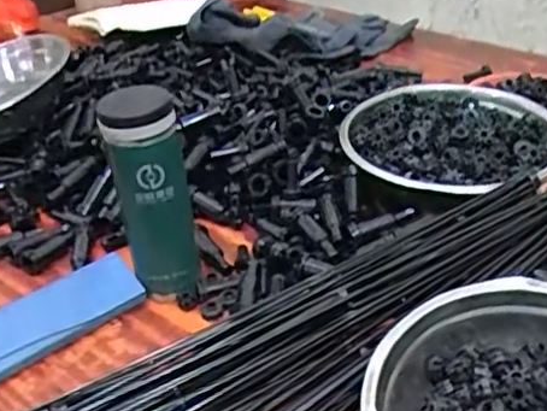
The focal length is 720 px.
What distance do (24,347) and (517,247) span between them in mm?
419

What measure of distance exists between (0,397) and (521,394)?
0.39 metres

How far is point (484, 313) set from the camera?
1.725 feet

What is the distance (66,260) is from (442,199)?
0.37 m

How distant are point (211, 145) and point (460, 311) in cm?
35.5

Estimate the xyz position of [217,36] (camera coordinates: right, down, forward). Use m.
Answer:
(-0.072, -0.216, 0.918)

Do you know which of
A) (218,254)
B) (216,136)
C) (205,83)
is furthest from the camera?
(205,83)

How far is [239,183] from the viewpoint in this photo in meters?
0.73

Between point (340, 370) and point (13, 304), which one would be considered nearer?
point (340, 370)

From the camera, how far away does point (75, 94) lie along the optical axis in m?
0.95

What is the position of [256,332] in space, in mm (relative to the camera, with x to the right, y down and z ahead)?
(-13, 95, 539)

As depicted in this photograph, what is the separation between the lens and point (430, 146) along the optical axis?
0.72 metres

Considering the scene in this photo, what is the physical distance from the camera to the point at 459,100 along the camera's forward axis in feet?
2.65

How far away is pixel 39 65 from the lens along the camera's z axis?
3.238 ft

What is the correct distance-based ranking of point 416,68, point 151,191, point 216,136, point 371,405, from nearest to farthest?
point 371,405
point 151,191
point 216,136
point 416,68

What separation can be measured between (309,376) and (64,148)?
45.2cm

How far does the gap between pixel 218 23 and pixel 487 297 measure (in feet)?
1.71

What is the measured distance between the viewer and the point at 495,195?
2.040 feet

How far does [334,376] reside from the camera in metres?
0.52

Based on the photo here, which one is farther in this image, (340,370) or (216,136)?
(216,136)

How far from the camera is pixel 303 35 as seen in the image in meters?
0.98

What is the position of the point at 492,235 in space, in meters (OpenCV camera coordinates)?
(0.184, 0.025, 0.600)

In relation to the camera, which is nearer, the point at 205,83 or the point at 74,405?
the point at 74,405
